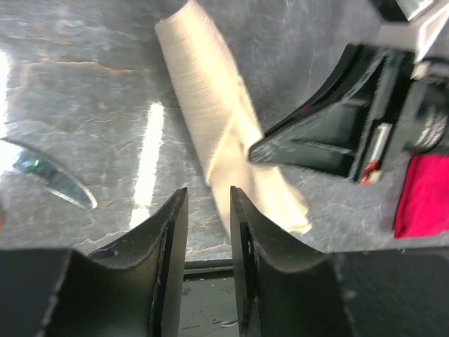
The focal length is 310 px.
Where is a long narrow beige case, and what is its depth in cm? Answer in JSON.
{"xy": [209, 87], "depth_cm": 22.1}
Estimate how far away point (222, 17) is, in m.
0.279
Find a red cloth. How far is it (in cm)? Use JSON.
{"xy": [428, 209], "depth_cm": 46.6}
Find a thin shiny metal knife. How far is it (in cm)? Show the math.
Position in the image: (11, 156)
Edges: (23, 174), (34, 152)
Size in the image = √((34 - 23)² + (174 - 152)²) = 25 px
True size ≈ 1.9 cm
Distance from the camera = focal length · true size / size in the image = 310 · 1.9 / 25 = 23.6 cm
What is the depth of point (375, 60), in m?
0.204
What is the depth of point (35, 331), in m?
0.029
